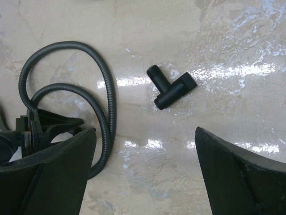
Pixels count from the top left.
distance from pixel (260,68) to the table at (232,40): 0.05 metres
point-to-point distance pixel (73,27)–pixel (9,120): 0.27 metres
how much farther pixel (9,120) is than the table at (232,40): 0.18 metres
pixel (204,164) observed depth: 0.12 metres
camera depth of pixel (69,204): 0.10 metres
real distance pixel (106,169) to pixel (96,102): 0.13 metres
